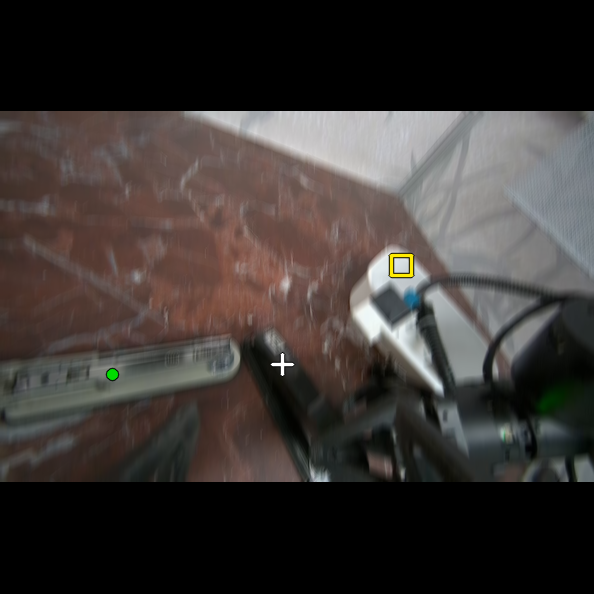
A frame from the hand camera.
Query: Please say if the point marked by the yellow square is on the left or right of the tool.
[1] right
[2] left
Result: 1
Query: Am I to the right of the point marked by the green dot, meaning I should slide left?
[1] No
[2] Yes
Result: 2
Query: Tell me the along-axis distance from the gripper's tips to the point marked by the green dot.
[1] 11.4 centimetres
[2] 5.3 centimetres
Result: 2
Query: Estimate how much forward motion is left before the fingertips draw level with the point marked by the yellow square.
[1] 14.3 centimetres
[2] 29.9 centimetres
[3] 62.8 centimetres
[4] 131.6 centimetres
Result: 2
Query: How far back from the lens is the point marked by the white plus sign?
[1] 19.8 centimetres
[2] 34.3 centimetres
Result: 1
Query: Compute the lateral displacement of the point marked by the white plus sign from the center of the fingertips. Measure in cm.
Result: 1.1 centimetres to the left
